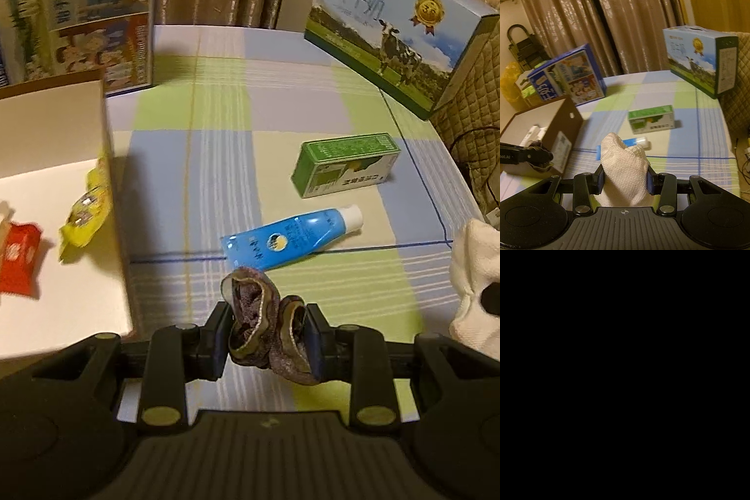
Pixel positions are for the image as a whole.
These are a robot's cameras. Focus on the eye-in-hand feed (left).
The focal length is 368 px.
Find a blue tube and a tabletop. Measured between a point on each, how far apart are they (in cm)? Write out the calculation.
Blue tube: pixel (294, 237), depth ≈ 35.1 cm
Tabletop: pixel (229, 146), depth ≈ 42.1 cm
Difference across the image ≈ 12.5 cm
Depth difference = 42.1 - 35.1 = 7.0 cm
Straight-line distance = √(difference across the image² + depth difference²) = √(12.5² + 7.0²) = 14.3 cm
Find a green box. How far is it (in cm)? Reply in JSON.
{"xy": [344, 164], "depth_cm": 37.0}
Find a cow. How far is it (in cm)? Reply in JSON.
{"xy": [398, 52], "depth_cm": 49.8}
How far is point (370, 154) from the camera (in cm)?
37.5
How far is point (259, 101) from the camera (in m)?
0.48
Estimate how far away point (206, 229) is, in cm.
35.2
